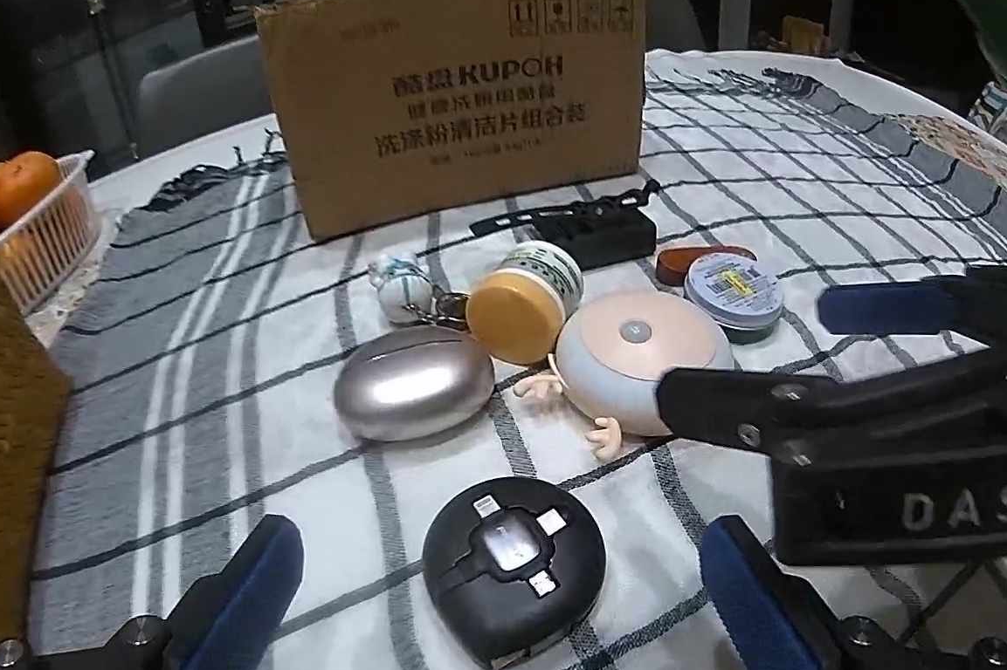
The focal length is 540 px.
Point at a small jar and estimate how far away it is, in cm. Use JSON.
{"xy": [523, 303], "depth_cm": 20.6}
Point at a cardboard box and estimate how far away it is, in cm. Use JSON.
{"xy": [441, 90], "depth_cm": 27.3}
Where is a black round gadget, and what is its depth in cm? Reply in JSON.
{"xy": [513, 554], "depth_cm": 14.3}
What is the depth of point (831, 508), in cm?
6.9
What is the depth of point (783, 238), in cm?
29.2
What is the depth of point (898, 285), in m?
0.147
